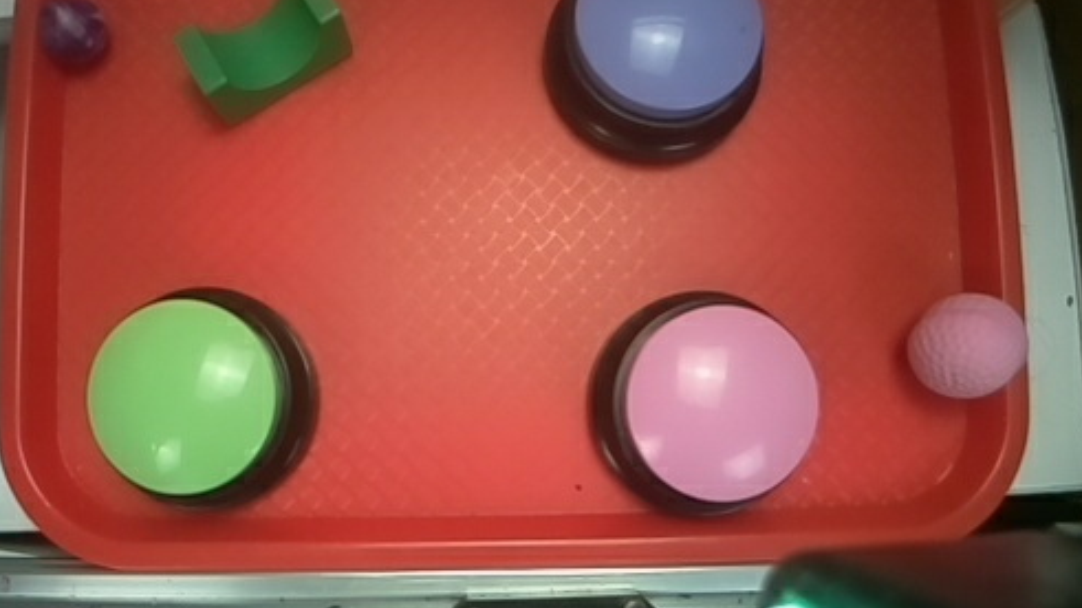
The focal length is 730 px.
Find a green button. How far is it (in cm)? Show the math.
Location: (186, 380)
Edge pixels: (122, 471), (242, 322)
Span in pixels = √((242 − 122)² + (471 − 322)²) = 191 px
True span ≈ 6.8 cm
Distance = focal length × true span ÷ span in pixels = 730 × 6.8 ÷ 191 = 26.0 cm
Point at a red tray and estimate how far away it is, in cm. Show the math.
Location: (450, 252)
Edge pixels: (5, 219), (1014, 219)
Span in pixels = 1014 − 5 = 1009 px
True span ≈ 40.5 cm
Distance = focal length × true span ÷ span in pixels = 730 × 40.5 ÷ 1009 = 29.3 cm
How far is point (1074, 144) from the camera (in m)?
0.297
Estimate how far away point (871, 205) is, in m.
0.296
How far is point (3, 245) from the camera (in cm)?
27.4
